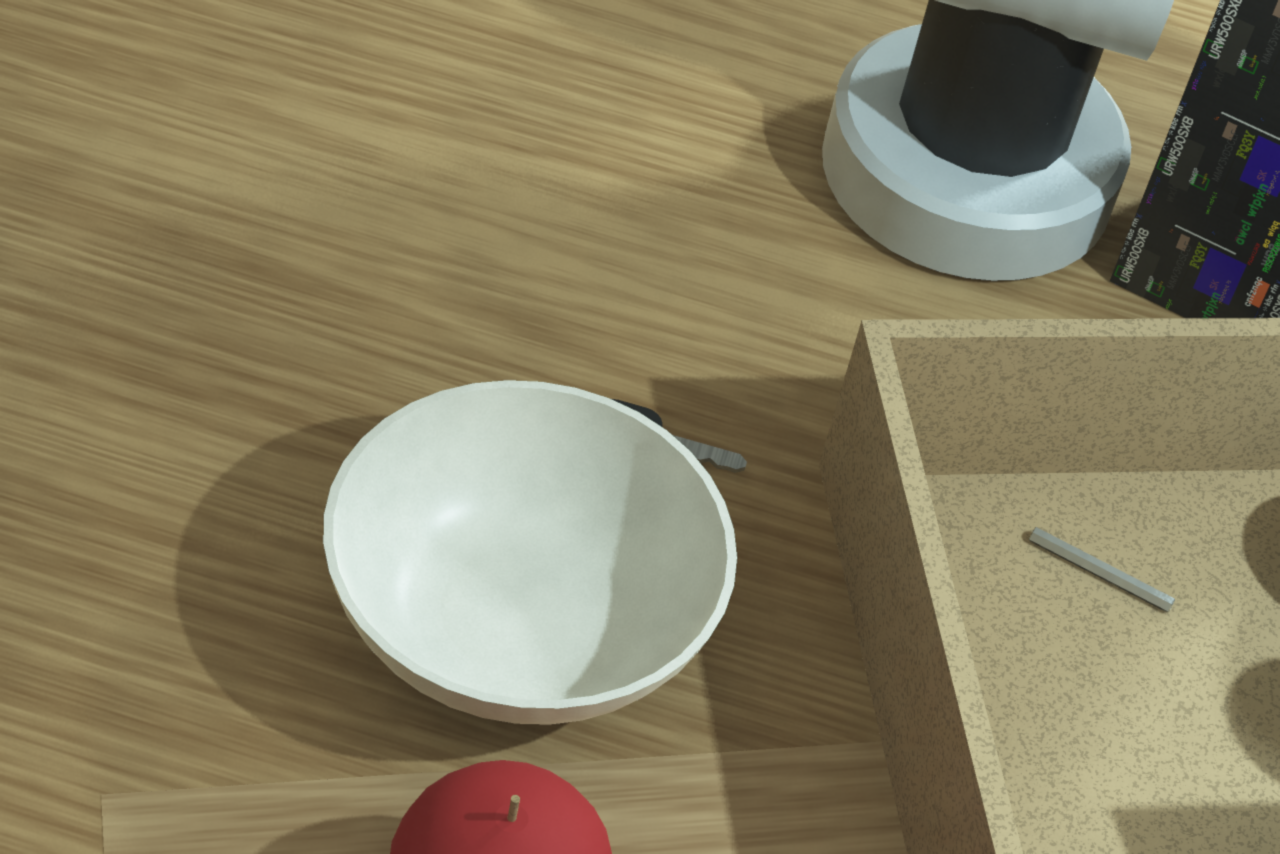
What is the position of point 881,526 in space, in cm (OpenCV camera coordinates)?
(7.8, 3.2, 85.3)

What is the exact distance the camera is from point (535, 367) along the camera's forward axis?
941 millimetres

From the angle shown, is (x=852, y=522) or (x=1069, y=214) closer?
(x=852, y=522)

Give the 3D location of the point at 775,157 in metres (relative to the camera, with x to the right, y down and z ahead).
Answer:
(0.053, -0.105, 1.030)

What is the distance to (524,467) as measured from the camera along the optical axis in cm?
88.8

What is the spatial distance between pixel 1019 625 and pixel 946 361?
93 millimetres

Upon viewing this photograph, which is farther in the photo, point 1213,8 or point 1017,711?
point 1213,8

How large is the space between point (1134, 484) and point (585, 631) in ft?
0.700

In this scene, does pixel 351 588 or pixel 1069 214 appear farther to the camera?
pixel 1069 214

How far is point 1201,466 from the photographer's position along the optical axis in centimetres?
94.7

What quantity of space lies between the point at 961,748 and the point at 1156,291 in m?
0.288

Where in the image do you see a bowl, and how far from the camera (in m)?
(528, 550), 0.882 m

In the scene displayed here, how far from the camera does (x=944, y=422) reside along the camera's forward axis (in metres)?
0.908

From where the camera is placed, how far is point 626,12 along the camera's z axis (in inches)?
42.29

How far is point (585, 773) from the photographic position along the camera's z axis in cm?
83.2

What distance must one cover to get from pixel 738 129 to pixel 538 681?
284 mm

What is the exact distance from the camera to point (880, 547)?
0.855 m

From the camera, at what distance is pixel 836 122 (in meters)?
1.005
